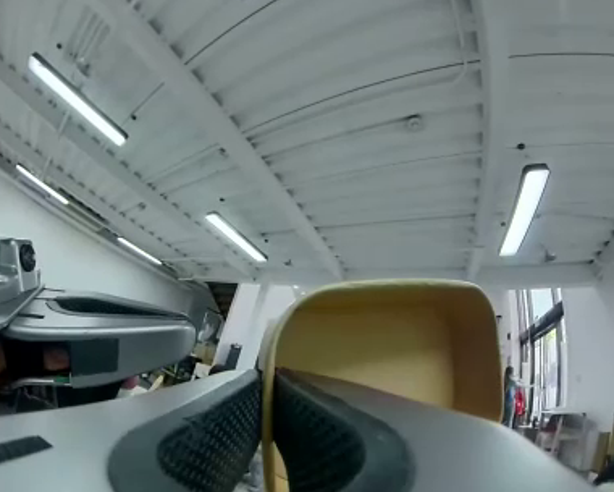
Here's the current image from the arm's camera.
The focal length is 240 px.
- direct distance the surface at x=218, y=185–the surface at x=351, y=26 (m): 2.56
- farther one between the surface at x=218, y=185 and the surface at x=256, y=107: surface at x=218, y=185
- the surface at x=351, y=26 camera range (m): 1.43
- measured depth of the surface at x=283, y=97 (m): 2.03
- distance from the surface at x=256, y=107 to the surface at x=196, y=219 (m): 2.77
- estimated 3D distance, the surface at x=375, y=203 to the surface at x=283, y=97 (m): 1.70
